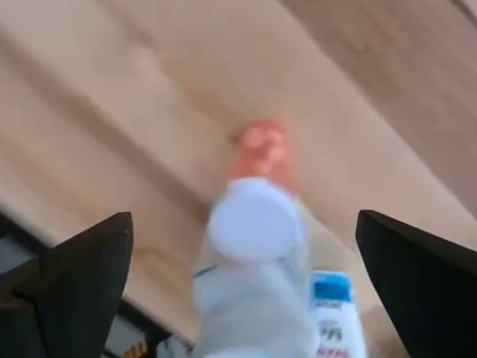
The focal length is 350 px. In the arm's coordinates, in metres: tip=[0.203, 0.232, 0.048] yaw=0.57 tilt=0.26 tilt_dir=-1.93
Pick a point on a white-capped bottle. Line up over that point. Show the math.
White-capped bottle: at (253, 229)
Going straight down, the gripper lands at: (250, 224)
Offset right in the picture ≈ 0.002 m
Offset up in the picture ≈ 0.003 m
Picture right, in the arm's axes = (cos(yaw), sin(yaw)) = (cos(0.57), sin(0.57)) = (0.842, 0.540)
Picture up, in the arm's axes = (-sin(yaw), cos(yaw)) = (-0.540, 0.842)
Move = offset right × picture right + offset up × picture up = 0.002 × (0.842, 0.540) + 0.003 × (-0.540, 0.842) = (0.000, 0.004) m
Target = tip + move = (0.203, 0.232) + (0.000, 0.004) = (0.203, 0.236) m
Length of the move = √(0.000² + 0.004²) = 0.004 m
Lined up to begin with (within 0.02 m)? 0.004 < 0.02, so yes
